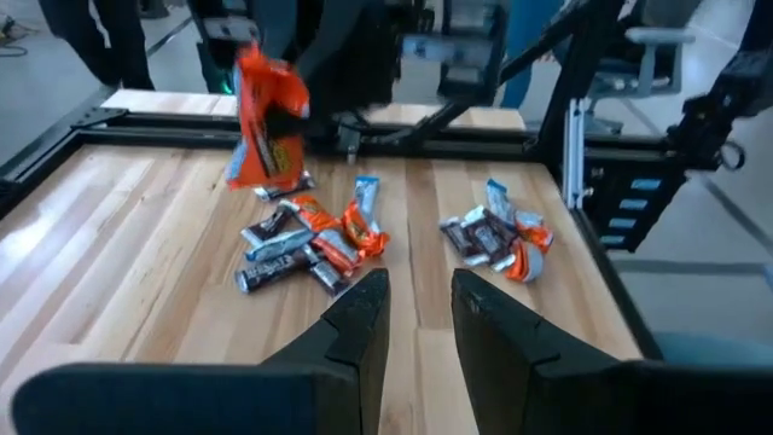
The fingertips would come level with the orange-wrapped candy at <267, 161> after a forward move of 3 in.
Aligning the TCP with the orange-wrapped candy at <267, 161> requires a shift to the left.
